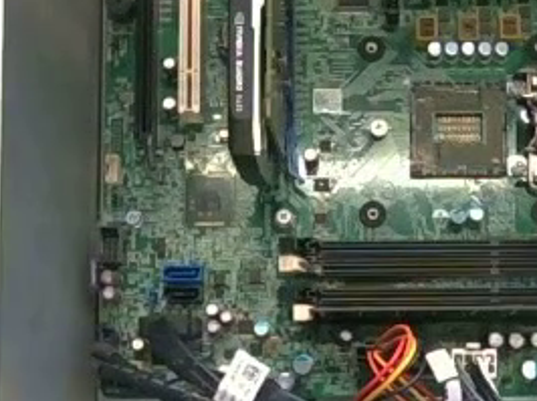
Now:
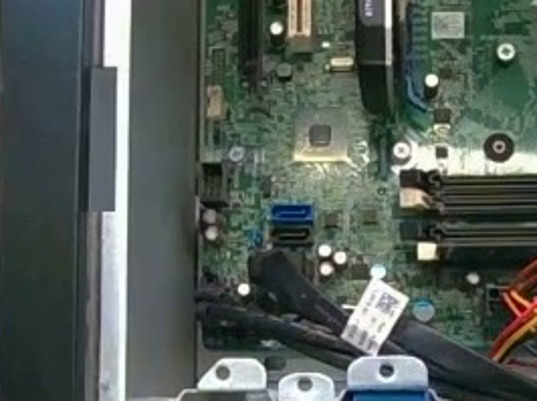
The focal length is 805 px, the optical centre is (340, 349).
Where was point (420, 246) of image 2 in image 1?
[296, 308]
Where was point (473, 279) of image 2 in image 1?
[345, 336]
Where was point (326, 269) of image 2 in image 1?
[212, 326]
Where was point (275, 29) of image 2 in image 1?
[168, 103]
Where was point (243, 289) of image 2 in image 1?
[137, 344]
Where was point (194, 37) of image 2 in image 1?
[95, 107]
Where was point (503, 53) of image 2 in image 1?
[377, 128]
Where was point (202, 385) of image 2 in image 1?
out of view
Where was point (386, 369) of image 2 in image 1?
out of view
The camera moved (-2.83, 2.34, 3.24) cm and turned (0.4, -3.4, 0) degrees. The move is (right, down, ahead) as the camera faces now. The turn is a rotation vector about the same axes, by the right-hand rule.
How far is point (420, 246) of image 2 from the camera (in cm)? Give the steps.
In image 1: (296, 308)
Lens distortion: small
Corrected for the turn = (296, 308) rotated by (-0.4, 3.4, 0) degrees = (344, 314)
Disparity in x = 344 - 420 = -76 px
Pixels from centre = 344 - 340 = 4 px
Depth = (focal length * move right - pixels from centre * move ahead) / disparity = (805 * (-2.83) - 4 * 3.24) / (-76) = (-2278.15 - 12.96) / (-76) = -2291.11 / (-76) = 30.1 cm
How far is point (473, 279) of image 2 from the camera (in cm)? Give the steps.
In image 1: (345, 336)
Lens distortion: small
Corrected for the turn = (345, 336) rotated by (-0.4, 3.4, 0) degrees = (393, 342)
Disparity in x = 393 - 473 = -80 px
Pixels from centre = 393 - 340 = 53 px
Depth = (focal length * move right - pixels from centre * move ahead) / disparity = (805 * (-2.83) - 53 * 3.24) / (-80) = (-2278.15 - 171.72) / (-80) = -2449.87 / (-80) = 30.6 cm
